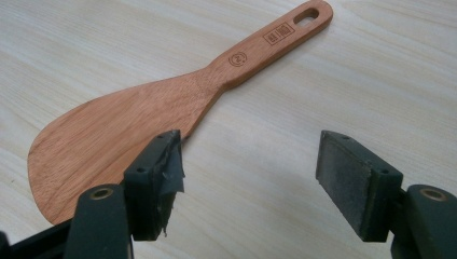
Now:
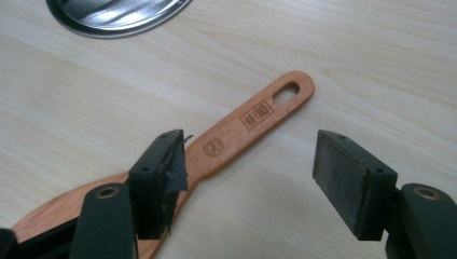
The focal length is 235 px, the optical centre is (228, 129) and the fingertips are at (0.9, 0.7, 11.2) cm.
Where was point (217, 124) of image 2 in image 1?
[241, 41]
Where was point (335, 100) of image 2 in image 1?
[352, 28]
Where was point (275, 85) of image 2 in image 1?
[296, 10]
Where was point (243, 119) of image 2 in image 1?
[265, 37]
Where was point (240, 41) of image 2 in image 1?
out of view
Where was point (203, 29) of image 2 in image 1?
out of view
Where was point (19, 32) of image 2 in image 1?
out of view
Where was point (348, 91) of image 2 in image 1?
[364, 21]
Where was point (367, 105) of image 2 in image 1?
[381, 33]
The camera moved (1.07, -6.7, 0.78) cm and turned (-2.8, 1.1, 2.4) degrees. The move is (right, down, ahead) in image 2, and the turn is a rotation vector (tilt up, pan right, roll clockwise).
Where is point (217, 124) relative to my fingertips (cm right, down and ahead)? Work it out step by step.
Match in image 1: (241, 41)
Lens distortion: small
Corrected for the turn = (241, 41) rotated by (2.8, -1.1, -2.4) degrees = (233, 27)
Shift in y = 27 - 124 = -97 px
Pixels from centre = 27 - 129 = -102 px
Depth = (focal length * move down - pixels from centre * move ahead) / shift = (235 * (-6.7) - (-102) * 0.78) / (-97) = (-1574.5 - (-79.56)) / (-97) = -1494.94 / (-97) = 15.4 cm
Right of the camera = (x - centre x) * depth / focal length = (217 - 228) * 15.4 / 235 = -0.7 cm
Down from the camera = (y - centre y) * depth / focal length = (124 - 129) * 15.4 / 235 = -0.3 cm
From the fingertips = (right, down, depth) - fingertips = (-0.7, -0.3, 15.4) - (0.9, 0.7, 11.2) = (-1.6, -1.0, 4.2) cm
Between the fingers? no
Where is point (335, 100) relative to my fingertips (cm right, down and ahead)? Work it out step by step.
Match in image 1: (352, 28)
Lens distortion: small
Corrected for the turn = (352, 28) rotated by (2.8, -1.1, -2.4) degrees = (344, 10)
Shift in y = 10 - 100 = -90 px
Pixels from centre = 10 - 129 = -119 px
Depth = (focal length * move down - pixels from centre * move ahead) / shift = (235 * (-6.7) - (-119) * 0.78) / (-90) = (-1574.5 - (-92.82)) / (-90) = -1481.68 / (-90) = 16.5 cm
Right of the camera = (x - centre x) * depth / focal length = (335 - 228) * 16.5 / 235 = 7.5 cm
Down from the camera = (y - centre y) * depth / focal length = (100 - 129) * 16.5 / 235 = -2.0 cm
From the fingertips = (right, down, depth) - fingertips = (7.5, -2.0, 16.5) - (0.9, 0.7, 11.2) = (6.6, -2.7, 5.3) cm
Between the fingers? no
